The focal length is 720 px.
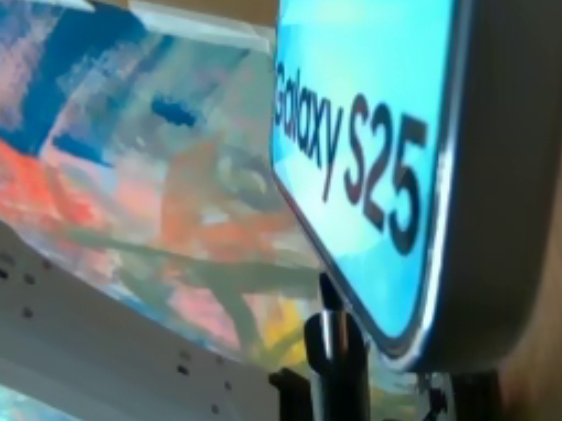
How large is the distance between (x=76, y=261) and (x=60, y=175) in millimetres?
196

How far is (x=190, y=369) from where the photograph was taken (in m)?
0.404

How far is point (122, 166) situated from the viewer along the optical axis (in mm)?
1056

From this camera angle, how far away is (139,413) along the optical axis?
1.249 ft

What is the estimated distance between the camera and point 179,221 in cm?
113.5

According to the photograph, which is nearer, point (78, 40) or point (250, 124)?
point (78, 40)

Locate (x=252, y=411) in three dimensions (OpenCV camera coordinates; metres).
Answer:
(-0.016, 0.116, 0.413)

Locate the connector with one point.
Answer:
[331,375]

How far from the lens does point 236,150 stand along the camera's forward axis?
1.023 meters

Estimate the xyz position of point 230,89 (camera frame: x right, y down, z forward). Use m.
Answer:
(-0.065, -0.159, 0.947)

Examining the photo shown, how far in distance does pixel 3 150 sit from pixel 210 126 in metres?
0.307

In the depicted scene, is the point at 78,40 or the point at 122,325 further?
the point at 78,40

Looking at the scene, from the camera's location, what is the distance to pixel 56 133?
1.019 m

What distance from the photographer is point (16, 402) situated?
1.611m

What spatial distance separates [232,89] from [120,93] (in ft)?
0.494

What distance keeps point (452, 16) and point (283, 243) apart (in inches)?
44.13

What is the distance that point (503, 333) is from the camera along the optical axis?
0.041m

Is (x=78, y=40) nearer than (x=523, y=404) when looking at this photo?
No
